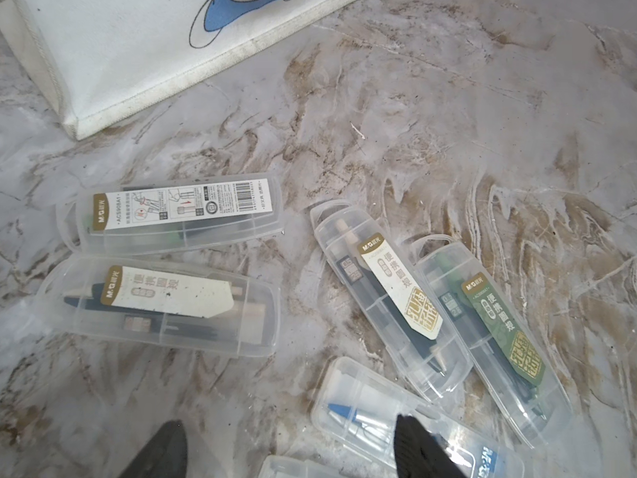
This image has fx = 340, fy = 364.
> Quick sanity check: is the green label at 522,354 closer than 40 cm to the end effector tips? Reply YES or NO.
YES
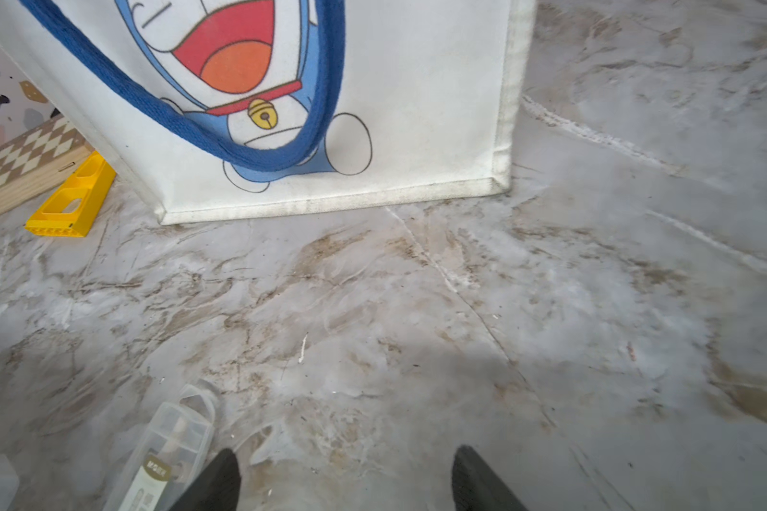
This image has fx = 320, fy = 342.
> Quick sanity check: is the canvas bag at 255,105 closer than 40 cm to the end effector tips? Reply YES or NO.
YES
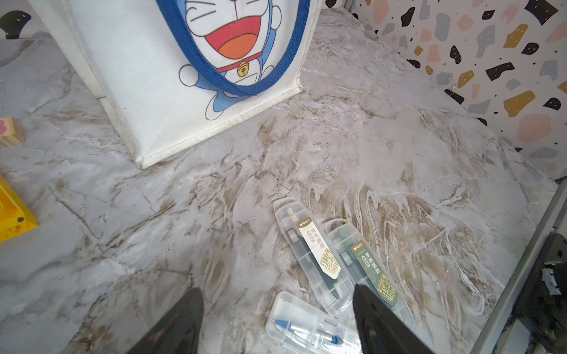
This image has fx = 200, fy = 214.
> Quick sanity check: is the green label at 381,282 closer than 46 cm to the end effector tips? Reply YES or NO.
YES
